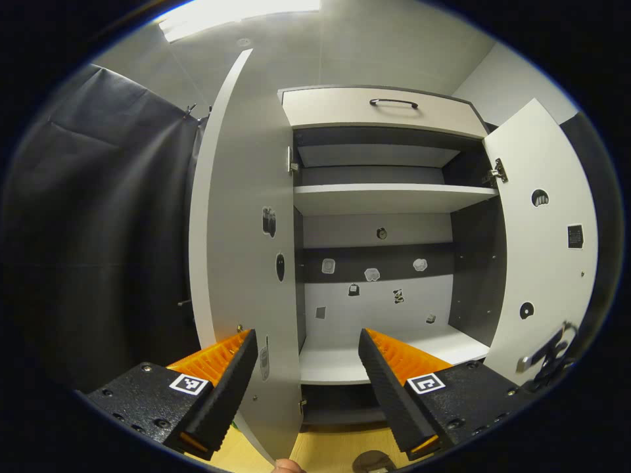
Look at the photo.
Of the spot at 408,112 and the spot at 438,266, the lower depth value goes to the spot at 408,112.
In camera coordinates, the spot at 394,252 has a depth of 24.8 inches.
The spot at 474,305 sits 19.2 inches from the camera.
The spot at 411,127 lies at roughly 16.9 inches from the camera.
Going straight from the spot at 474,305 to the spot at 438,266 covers 8.1 inches.
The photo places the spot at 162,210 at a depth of 22.9 inches.
